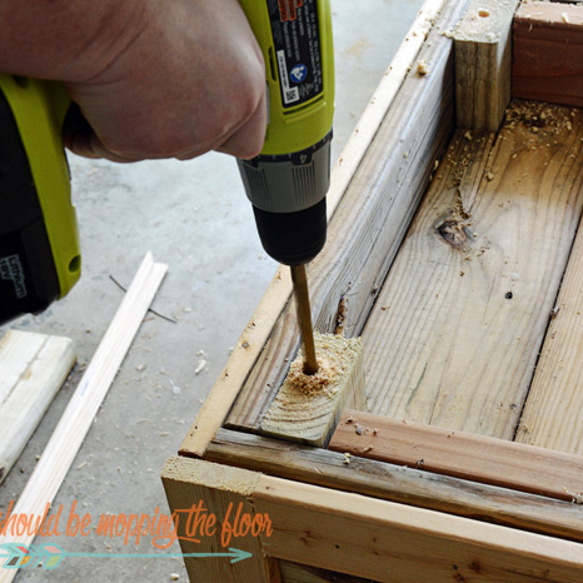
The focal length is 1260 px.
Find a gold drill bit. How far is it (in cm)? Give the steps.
Position in the image: (304, 318)
Endpoints: (298, 265), (312, 374)
Apparent size = sqrt((312 - 298)^2 + (374 - 265)^2) = 110 px
True size: about 6.5 cm
Distance = focal length * true size / apparent size = 1260 * 6.5 / 110 = 74.5 cm
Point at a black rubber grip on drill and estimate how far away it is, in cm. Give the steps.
Position in the image: (293, 233)
Endpoints: (259, 235), (325, 229)
Apparent size = sqrt((325 - 259)^2 + (235 - 229)^2) = 66 px
True size: about 3.9 cm
Distance = focal length * true size / apparent size = 1260 * 3.9 / 66 = 74.5 cm
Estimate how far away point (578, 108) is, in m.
1.082
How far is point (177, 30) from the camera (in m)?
0.621
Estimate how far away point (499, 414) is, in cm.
85.9
